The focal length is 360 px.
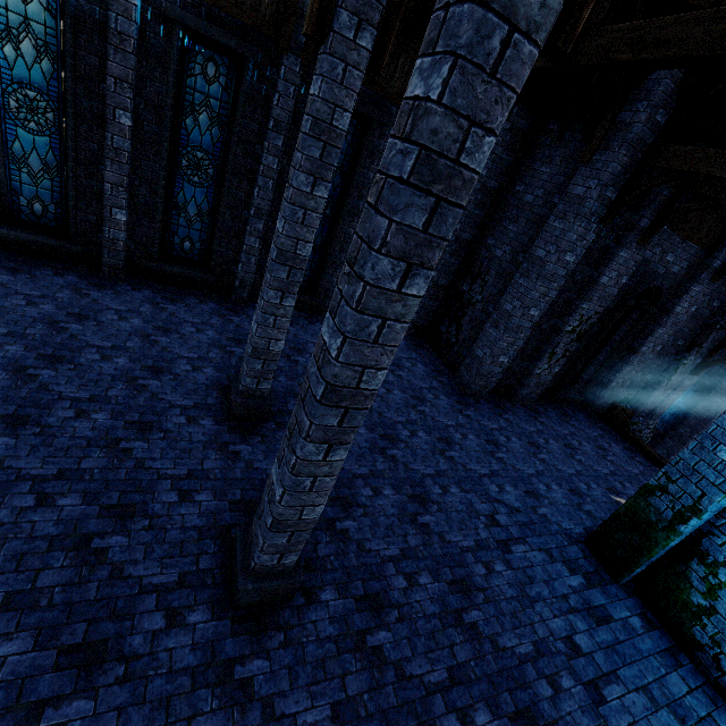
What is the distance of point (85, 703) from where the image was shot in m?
3.10

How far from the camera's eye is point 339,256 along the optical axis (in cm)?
1062

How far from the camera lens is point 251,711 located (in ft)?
11.3

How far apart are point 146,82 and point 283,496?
872 cm

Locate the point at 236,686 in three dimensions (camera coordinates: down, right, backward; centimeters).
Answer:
(316, -123, -354)

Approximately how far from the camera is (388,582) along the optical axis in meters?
4.99

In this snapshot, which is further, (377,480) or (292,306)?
(377,480)

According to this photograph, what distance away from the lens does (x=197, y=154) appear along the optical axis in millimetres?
8422

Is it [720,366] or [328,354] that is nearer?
[328,354]

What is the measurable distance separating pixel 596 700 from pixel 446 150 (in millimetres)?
6706

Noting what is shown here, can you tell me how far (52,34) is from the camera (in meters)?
6.73

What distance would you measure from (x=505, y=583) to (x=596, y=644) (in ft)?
4.80

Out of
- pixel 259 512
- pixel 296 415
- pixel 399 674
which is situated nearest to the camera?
pixel 296 415

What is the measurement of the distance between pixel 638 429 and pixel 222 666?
652 inches

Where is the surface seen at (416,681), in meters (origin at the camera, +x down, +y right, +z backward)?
(3.63, 0.61, -4.14)

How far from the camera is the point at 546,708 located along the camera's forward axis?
14.4 ft

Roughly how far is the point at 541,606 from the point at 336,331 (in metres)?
5.77

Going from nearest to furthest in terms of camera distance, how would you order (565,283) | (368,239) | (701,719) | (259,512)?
(368,239)
(259,512)
(701,719)
(565,283)

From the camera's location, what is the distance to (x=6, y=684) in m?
3.03

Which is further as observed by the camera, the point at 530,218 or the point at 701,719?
the point at 530,218

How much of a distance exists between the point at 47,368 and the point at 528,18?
7.45m

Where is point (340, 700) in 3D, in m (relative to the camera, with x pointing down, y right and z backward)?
(3.48, -0.23, -3.75)

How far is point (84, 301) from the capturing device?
7.73 m
